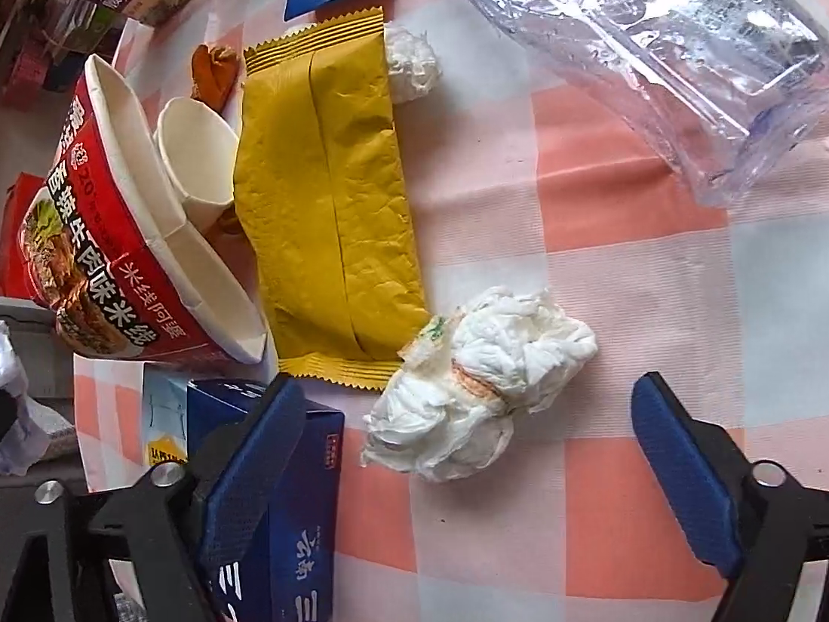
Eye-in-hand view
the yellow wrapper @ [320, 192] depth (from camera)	6in.
